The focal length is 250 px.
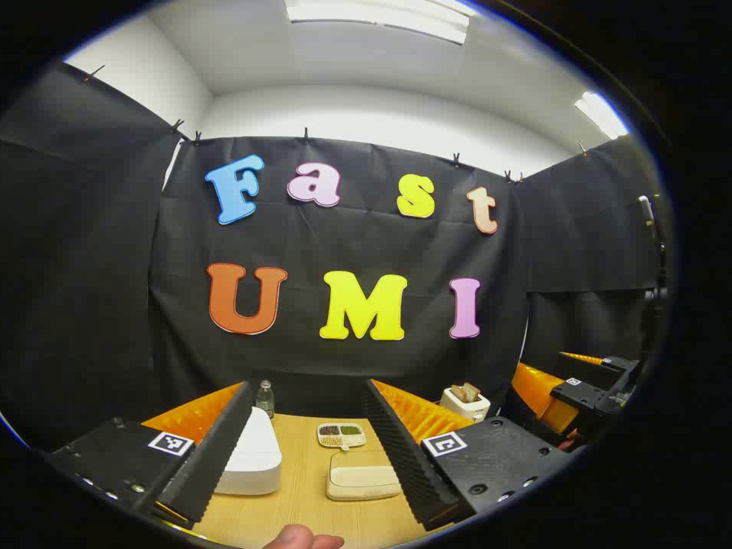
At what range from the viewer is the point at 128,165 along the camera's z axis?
46.5 centimetres

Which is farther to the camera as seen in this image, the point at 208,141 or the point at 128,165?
the point at 208,141

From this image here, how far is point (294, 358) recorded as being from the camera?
2.616 ft

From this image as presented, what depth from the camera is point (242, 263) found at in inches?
32.05

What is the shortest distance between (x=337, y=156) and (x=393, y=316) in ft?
2.594

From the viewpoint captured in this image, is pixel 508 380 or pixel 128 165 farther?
pixel 508 380

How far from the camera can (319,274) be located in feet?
2.874

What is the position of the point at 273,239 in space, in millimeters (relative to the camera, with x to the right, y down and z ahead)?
(-343, -154, 856)

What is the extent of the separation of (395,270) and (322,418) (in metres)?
0.679

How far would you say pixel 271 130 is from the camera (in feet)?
2.980

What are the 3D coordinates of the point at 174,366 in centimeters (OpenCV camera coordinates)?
(-71.4, 41.0, 65.4)

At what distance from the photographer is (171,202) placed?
0.725m

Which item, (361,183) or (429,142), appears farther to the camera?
(429,142)

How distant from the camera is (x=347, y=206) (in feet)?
3.036

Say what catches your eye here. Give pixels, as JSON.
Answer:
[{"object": "wooden table", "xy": [303, 511]}]

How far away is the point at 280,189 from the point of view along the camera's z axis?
2.887 ft

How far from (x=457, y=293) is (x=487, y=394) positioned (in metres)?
0.508

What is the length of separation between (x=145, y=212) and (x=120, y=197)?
14.6cm
